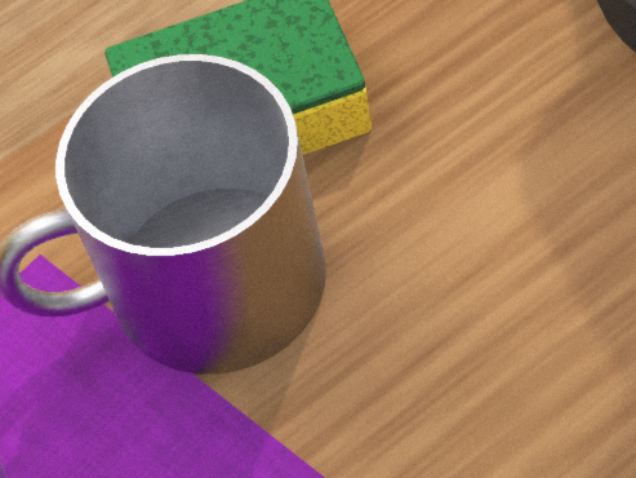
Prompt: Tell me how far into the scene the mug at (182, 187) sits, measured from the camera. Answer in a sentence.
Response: The distance from the camera to the mug at (182, 187) is 654 millimetres.

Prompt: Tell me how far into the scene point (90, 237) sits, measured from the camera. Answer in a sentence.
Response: The distance from the camera to point (90, 237) is 552 millimetres.

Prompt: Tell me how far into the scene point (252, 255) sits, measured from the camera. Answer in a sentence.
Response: The distance from the camera to point (252, 255) is 557 millimetres.

